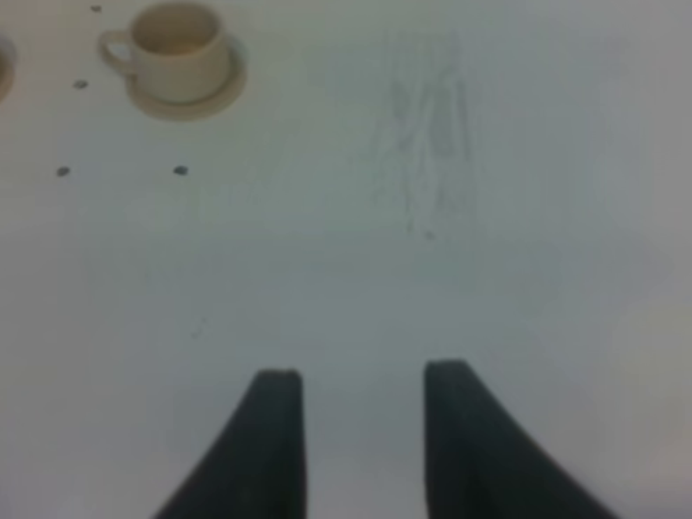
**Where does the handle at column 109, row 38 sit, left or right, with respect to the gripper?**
left

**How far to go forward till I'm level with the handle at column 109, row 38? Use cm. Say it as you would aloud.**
forty-one centimetres

